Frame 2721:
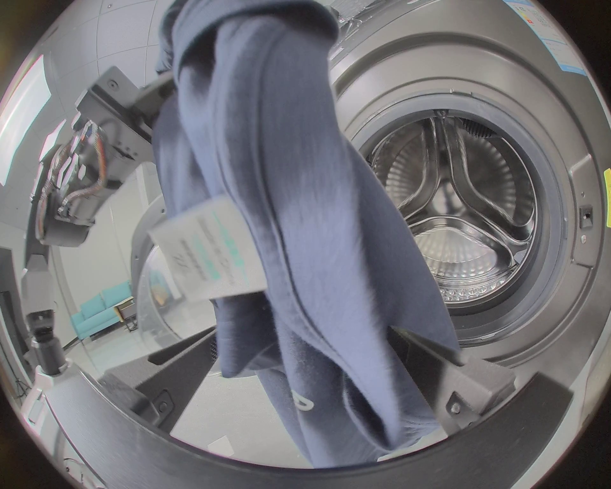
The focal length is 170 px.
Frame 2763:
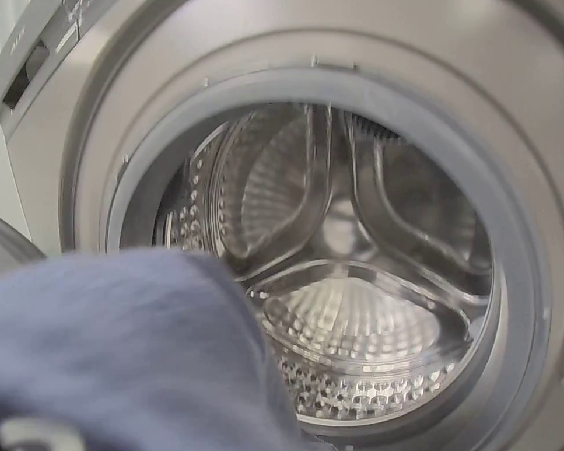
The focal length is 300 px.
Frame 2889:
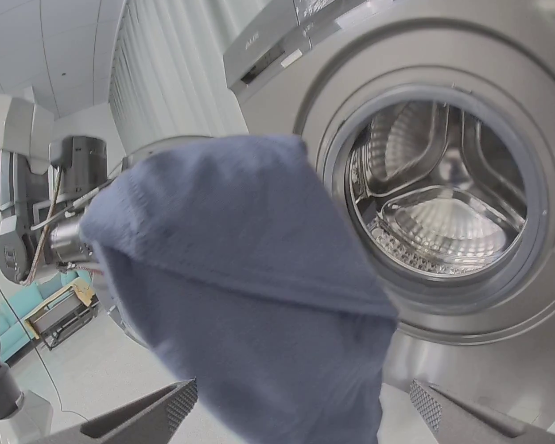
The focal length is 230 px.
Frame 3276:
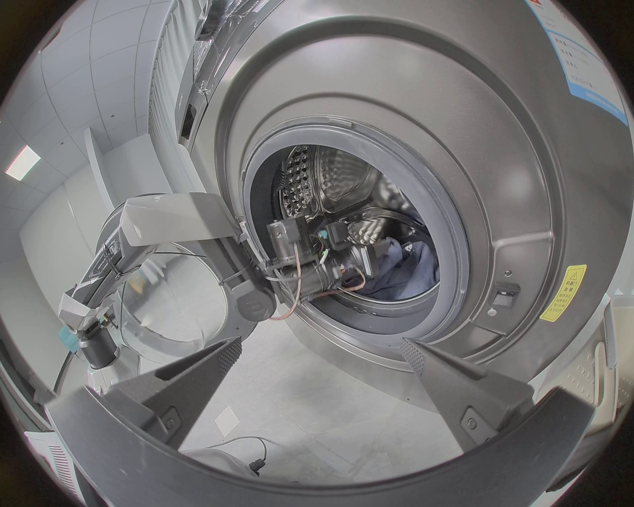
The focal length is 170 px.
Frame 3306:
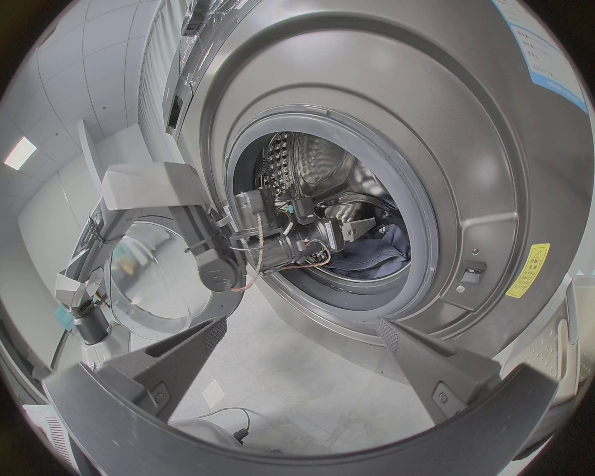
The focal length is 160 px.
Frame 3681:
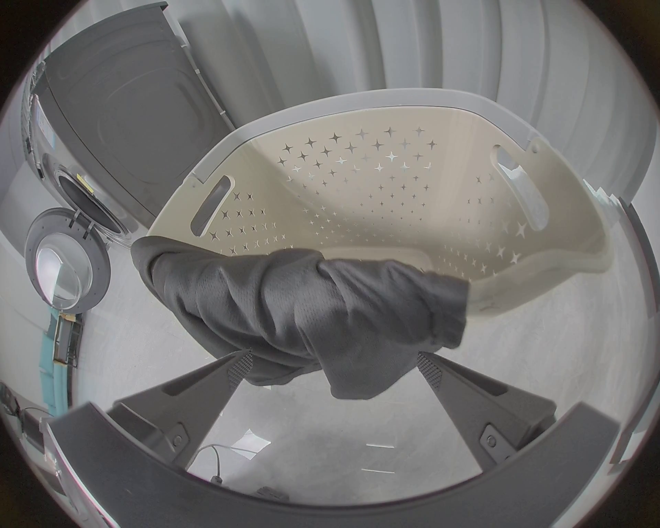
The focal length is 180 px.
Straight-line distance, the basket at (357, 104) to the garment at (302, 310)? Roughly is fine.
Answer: 26 cm.
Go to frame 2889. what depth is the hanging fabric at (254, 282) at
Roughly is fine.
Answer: 11 cm.
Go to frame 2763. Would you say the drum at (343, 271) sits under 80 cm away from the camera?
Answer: Yes.
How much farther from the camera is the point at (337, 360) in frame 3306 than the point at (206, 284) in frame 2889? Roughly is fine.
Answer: 34 cm.
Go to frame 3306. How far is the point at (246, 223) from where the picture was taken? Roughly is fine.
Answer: 21 cm.
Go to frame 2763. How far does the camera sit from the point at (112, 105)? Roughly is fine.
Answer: 21 cm.
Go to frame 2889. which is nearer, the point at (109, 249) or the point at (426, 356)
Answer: The point at (109, 249).
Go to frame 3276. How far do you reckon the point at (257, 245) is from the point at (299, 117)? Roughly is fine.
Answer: 25 cm.
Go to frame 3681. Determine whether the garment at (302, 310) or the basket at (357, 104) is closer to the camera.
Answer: The garment.
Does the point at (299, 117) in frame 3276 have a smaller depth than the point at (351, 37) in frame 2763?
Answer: Yes.
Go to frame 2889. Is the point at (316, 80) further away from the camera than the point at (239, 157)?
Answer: Yes.
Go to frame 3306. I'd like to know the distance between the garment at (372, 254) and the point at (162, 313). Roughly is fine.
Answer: 59 cm.
